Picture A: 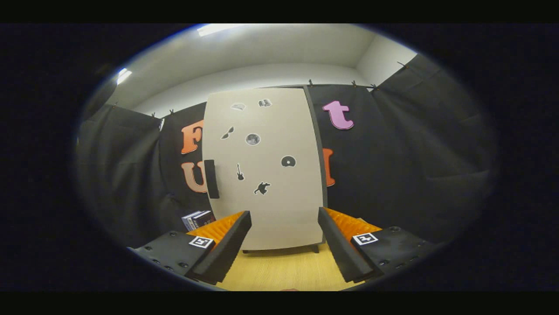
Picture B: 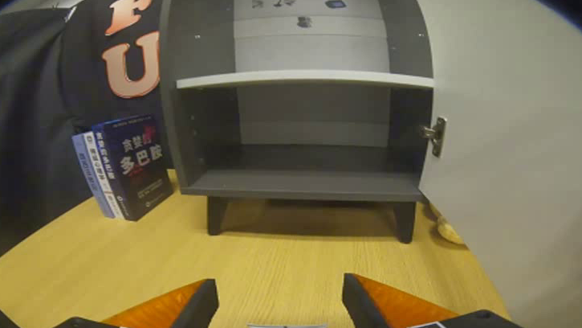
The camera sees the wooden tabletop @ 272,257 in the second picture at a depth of 36 cm.
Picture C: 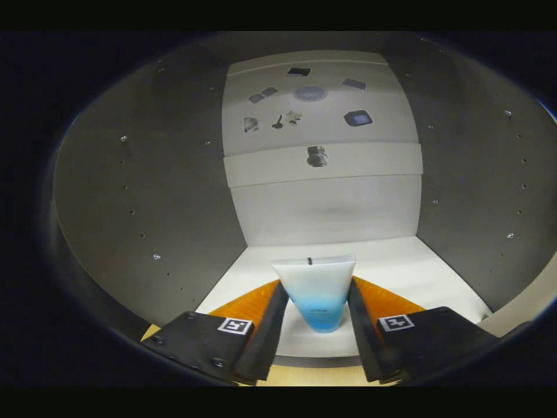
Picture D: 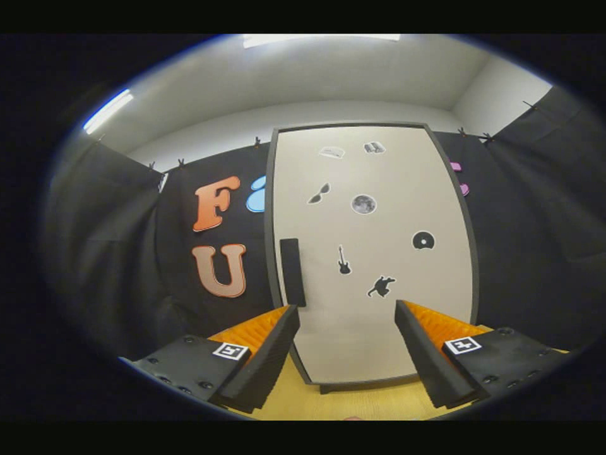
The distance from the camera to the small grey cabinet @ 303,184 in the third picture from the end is 40 cm.
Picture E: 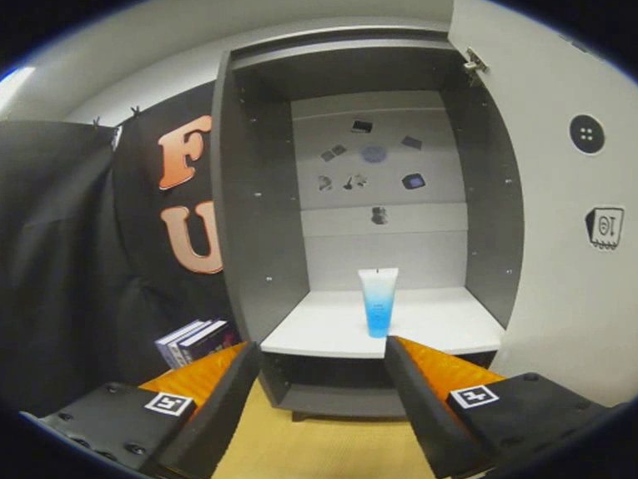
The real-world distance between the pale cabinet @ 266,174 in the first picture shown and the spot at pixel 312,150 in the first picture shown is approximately 18 cm.
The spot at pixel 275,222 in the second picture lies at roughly 45 cm from the camera.
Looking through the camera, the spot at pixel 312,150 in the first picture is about 47 cm away.
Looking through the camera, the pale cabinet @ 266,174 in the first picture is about 45 cm away.
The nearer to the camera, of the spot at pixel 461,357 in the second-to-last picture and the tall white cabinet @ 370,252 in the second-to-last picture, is the spot at pixel 461,357 in the second-to-last picture.
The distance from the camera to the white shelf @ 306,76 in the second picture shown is 33 cm.
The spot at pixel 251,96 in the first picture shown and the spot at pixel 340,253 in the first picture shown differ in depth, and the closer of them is the spot at pixel 340,253 in the first picture shown.
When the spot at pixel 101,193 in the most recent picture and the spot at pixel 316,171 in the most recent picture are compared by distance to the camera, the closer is the spot at pixel 316,171 in the most recent picture.
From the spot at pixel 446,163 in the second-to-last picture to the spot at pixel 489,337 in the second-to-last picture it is 45 cm.
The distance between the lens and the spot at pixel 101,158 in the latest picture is 89 cm.
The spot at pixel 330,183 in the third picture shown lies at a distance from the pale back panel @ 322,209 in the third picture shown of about 6 cm.
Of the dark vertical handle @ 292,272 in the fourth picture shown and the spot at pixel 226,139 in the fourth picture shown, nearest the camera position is the dark vertical handle @ 292,272 in the fourth picture shown.
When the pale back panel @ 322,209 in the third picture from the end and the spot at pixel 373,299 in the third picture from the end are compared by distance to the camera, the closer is the spot at pixel 373,299 in the third picture from the end.
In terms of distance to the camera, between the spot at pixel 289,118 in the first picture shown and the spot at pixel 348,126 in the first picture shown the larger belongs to the spot at pixel 348,126 in the first picture shown.
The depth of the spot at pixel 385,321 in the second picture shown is 8 cm.
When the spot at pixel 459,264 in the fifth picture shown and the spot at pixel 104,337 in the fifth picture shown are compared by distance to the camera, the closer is the spot at pixel 459,264 in the fifth picture shown.
